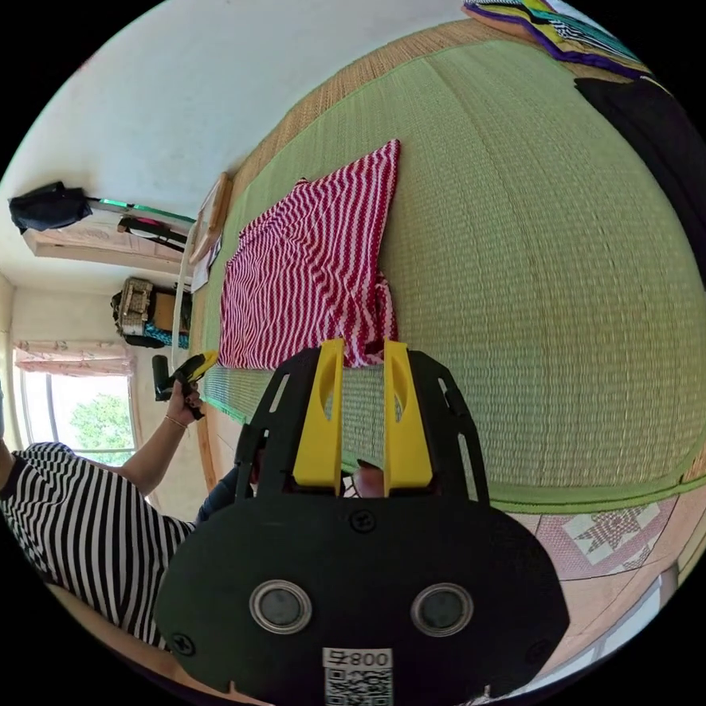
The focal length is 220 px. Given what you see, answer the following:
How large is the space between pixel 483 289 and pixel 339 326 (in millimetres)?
131

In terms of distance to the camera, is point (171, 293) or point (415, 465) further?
point (171, 293)

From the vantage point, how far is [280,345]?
307 millimetres

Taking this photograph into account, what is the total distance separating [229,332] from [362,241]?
41.2 centimetres

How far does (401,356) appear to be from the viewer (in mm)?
104

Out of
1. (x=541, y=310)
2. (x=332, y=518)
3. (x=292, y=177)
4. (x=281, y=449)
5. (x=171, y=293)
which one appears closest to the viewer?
(x=332, y=518)

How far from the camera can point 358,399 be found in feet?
0.709

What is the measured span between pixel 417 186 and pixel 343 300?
0.477ft

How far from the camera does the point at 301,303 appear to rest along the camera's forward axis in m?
0.288

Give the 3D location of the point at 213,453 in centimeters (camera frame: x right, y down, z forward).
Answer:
(-180.0, 129.7, 241.7)

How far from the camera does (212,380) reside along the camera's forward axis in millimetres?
587

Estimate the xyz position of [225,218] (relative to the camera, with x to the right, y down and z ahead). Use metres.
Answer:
(-0.496, -0.513, 0.695)

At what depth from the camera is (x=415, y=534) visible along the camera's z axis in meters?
0.041

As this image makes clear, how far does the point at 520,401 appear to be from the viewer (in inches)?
5.04

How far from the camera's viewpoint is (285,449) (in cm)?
6.7

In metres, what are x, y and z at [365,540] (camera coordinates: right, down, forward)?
(0.002, 0.043, 0.041)

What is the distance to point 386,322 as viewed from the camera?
197mm

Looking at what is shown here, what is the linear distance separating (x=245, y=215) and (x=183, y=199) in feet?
2.672

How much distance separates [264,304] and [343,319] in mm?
196

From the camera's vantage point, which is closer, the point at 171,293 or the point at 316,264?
the point at 316,264

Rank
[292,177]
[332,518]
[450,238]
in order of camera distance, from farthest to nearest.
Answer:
[292,177] > [450,238] > [332,518]

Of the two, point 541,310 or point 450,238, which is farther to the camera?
point 450,238

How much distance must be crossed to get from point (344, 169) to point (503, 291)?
265 mm
